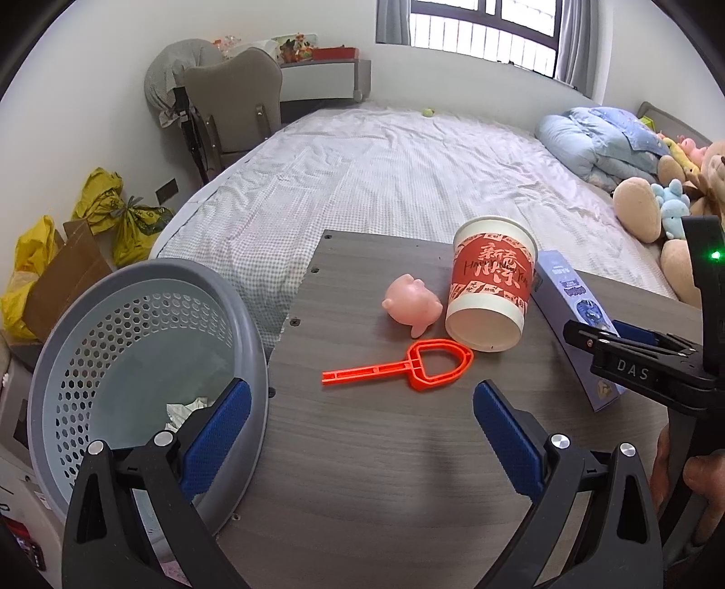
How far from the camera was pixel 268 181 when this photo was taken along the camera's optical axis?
0.55 m

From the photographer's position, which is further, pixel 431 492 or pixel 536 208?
pixel 536 208

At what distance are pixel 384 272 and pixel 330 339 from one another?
81 mm

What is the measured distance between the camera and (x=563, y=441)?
6.1 centimetres

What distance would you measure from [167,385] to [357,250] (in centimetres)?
31.5

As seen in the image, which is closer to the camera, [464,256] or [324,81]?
[464,256]

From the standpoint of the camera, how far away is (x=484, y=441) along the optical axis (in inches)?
5.80

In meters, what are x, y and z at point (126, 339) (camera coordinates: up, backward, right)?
(-0.042, -0.238, -0.278)

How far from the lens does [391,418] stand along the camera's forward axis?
0.16m

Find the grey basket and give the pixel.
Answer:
[68,326]

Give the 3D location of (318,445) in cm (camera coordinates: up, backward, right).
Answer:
(-8.4, -14.8, -2.6)

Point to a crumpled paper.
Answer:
(186, 408)

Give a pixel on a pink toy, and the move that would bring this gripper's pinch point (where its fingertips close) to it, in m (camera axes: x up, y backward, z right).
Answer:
(410, 308), offset (0.031, -0.046, 0.031)

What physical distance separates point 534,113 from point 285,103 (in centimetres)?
142.0

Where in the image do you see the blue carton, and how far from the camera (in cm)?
(576, 308), 17.6 cm

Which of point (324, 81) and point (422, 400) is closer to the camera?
point (422, 400)

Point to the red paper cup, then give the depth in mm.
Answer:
(492, 290), 156 mm

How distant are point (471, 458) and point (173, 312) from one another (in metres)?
0.30

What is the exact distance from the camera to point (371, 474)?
13.8 cm

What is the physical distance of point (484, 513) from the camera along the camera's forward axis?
11.7 cm

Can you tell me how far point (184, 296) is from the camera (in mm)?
233

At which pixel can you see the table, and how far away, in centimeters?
[385,453], 14.6 centimeters

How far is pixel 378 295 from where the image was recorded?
0.22 m
